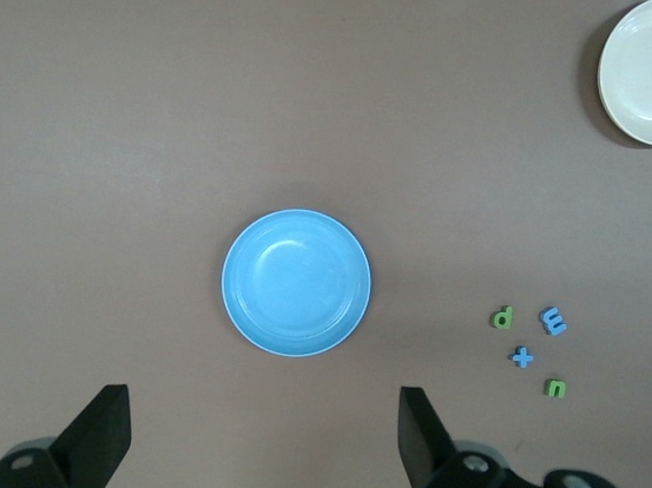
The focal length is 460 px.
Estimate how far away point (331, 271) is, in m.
0.64
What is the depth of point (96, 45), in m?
0.61
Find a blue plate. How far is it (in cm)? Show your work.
Position in the image: (296, 282)
Opposite edges: (221, 282), (370, 282)
Size in pixels = 370 - 221 = 149 px
Physical size ~ 20.2 cm
Depth = focal length * physical size / size in pixels = 460 * 20.2 / 149 = 62.4 cm
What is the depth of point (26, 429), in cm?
64.0
